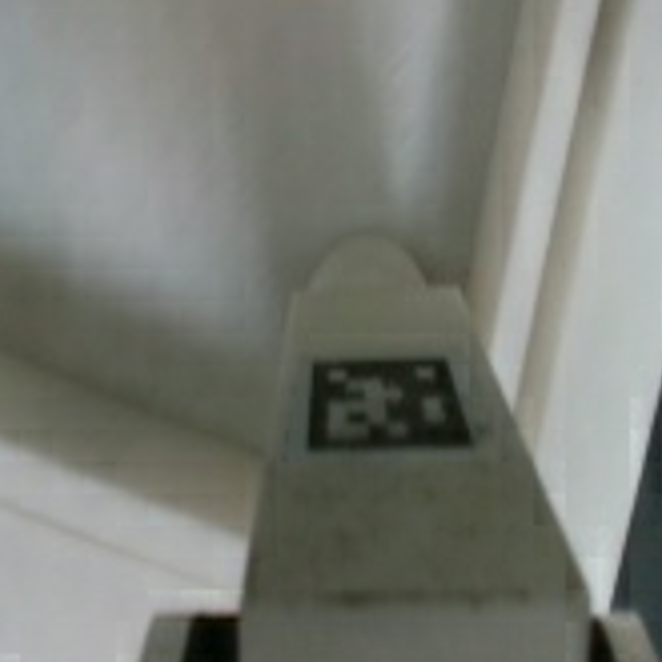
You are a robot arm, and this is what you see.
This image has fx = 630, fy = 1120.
Can you tell me whether the surface at column 575, row 134 or the surface at column 106, row 62 is closer to the camera? Tell me briefly.
The surface at column 575, row 134, it seems.
how far away is the surface at column 306, row 118 from the camera in this shot
Report lengths in mm. Roughly is fine. Tell me briefly.
Around 137 millimeters.
the depth at the surface at column 515, row 62, in mm? Roughly is fine. Tell me briefly.
Estimated at 132 millimeters.
camera to the surface at column 415, row 166 distance pls
Report lengths in mm. Roughly is fine. Answer in a sentence.
The camera is 138 millimeters from the surface at column 415, row 166.
Compute the depth of the surface at column 82, row 639 in camera coordinates. Report lengths in mm. Roughly is fine. Tell me briefly.
About 126 millimeters.
Depth reading at the surface at column 326, row 146, in mm? Roughly is fine. Answer in a sentence.
I'd estimate 137 millimeters.
